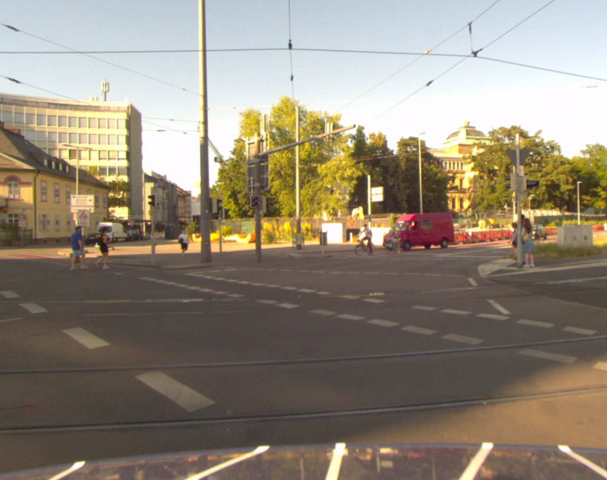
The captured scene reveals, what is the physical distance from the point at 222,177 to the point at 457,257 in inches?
2441

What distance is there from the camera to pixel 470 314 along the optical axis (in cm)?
791

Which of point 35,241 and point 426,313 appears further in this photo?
point 35,241

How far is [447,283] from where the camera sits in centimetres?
1212

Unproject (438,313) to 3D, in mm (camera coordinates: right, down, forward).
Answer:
(2621, 1409, 8163)

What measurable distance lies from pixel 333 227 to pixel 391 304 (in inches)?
1343

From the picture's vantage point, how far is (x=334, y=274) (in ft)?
48.2

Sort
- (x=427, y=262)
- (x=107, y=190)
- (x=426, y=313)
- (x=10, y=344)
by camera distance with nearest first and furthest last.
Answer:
(x=10, y=344), (x=426, y=313), (x=427, y=262), (x=107, y=190)

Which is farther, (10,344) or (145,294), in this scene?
(145,294)

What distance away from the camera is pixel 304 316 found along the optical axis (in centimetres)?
817

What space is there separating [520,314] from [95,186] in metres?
75.6

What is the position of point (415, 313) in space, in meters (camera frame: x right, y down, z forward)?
(2.22, 1.42, 8.31)

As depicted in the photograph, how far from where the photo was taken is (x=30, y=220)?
54.0 metres

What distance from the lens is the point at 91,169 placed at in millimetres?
79994

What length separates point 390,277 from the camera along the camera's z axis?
45.7ft

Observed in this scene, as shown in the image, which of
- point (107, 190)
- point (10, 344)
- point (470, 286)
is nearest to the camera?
point (10, 344)

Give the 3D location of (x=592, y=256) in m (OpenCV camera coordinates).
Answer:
(13.02, 0.74, 18.40)

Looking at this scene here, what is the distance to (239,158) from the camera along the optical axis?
7436 centimetres

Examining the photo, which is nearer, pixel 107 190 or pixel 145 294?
pixel 145 294

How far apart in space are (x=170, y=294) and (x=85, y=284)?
4.23 metres

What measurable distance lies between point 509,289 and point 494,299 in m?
1.68

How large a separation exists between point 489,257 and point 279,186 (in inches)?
1910

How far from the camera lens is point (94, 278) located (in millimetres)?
15789
